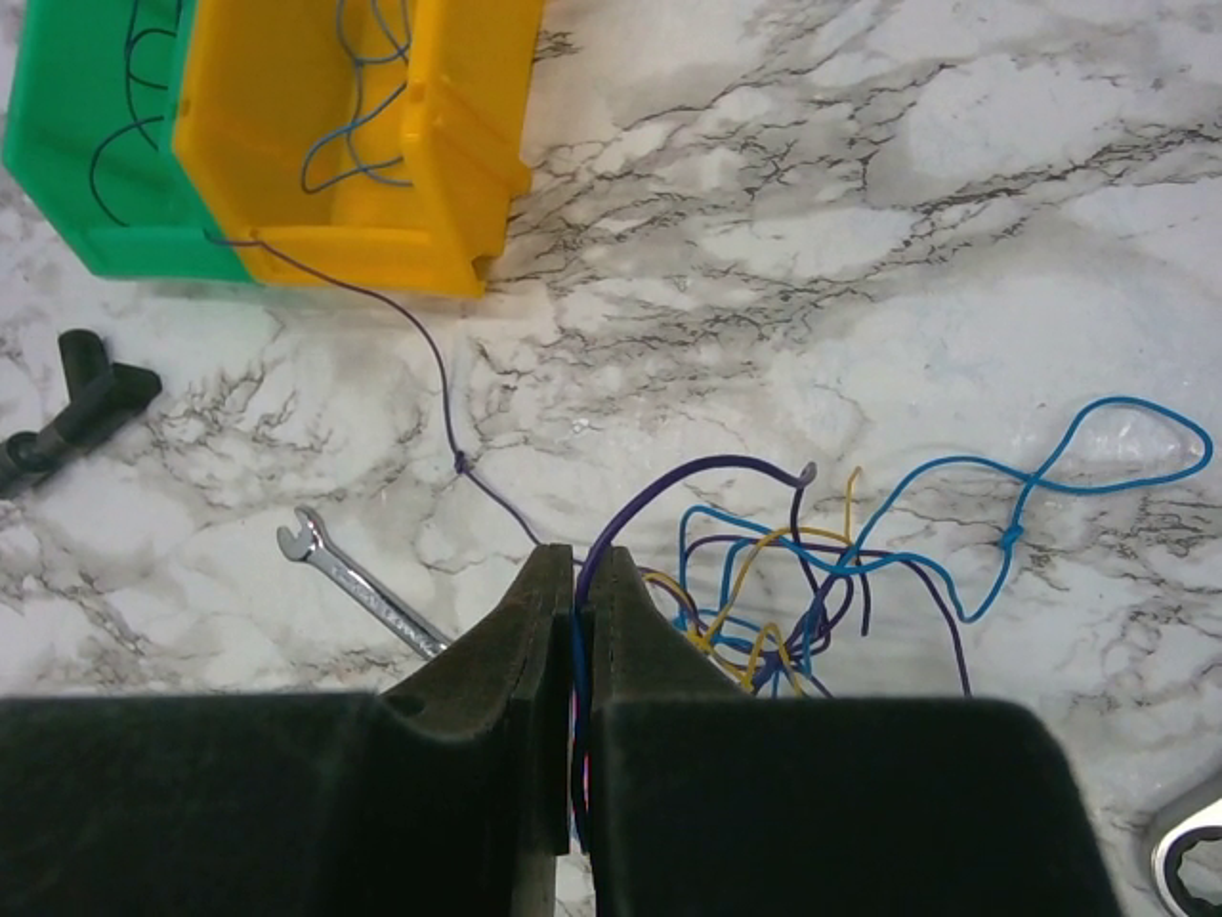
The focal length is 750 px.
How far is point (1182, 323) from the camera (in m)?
0.226
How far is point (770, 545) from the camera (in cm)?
26.9
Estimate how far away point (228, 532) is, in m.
0.377
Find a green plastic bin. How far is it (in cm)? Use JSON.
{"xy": [69, 94], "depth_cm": 35.6}
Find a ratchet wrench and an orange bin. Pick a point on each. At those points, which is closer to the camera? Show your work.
Ratchet wrench: at (312, 545), depth ~ 35.2 cm
Orange bin: at (273, 81), depth ~ 32.0 cm
Depths: 32.0 < 35.2
Closer: orange bin
